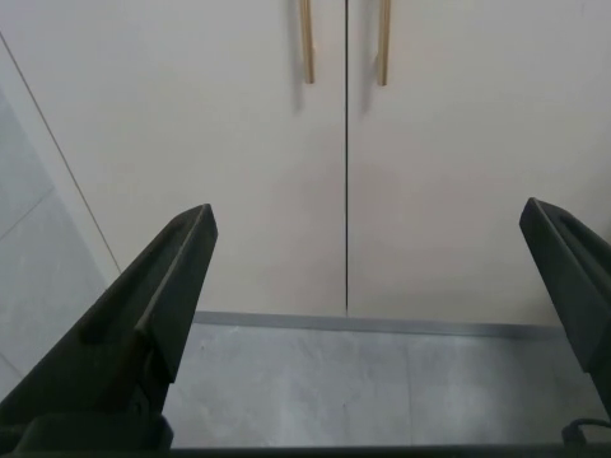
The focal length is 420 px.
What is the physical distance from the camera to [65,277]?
0.628 meters

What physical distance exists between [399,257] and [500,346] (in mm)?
345

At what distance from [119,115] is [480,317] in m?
0.638

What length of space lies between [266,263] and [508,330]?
19.74 inches

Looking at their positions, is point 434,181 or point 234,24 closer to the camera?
point 234,24

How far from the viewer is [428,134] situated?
488 millimetres

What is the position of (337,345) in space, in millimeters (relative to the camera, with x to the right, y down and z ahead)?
(65, 229, 795)

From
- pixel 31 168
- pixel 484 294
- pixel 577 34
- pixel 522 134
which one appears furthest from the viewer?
pixel 484 294

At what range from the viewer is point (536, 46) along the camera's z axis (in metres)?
0.411

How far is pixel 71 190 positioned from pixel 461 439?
0.729 metres

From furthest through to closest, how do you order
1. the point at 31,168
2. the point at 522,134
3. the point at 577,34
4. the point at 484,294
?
the point at 484,294, the point at 31,168, the point at 522,134, the point at 577,34

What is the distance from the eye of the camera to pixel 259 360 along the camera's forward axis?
0.783 meters

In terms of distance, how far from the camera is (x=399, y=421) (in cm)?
69.1

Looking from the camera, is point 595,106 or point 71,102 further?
point 71,102

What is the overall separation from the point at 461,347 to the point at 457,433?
166 millimetres

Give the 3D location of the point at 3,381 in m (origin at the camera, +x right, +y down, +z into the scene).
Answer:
(-0.382, 0.193, 0.535)

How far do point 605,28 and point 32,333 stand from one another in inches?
31.08

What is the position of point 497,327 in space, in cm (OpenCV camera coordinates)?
(37.9, 19.5, 76.8)

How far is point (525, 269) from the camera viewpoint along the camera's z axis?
612 millimetres

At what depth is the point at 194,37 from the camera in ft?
1.471

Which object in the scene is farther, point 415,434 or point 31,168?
point 415,434

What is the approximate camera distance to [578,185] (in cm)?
51.0

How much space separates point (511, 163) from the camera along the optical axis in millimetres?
501
